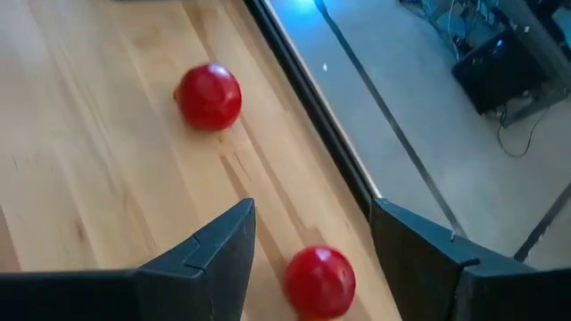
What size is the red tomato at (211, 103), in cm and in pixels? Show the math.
True size ≈ 6.5 cm
Endpoints: (194, 68), (224, 128)
Apparent size = sqrt((224 - 194)^2 + (128 - 68)^2) = 67 px
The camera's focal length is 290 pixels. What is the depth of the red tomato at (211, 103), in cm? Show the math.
Distance = focal length * true size / apparent size = 290 * 6.5 / 67 = 28.1 cm
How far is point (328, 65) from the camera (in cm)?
180.7
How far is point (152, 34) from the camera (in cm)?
34.1
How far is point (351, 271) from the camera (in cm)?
27.0
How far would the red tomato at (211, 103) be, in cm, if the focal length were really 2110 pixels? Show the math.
Distance = focal length * true size / apparent size = 2110 * 6.5 / 67 = 204.7 cm
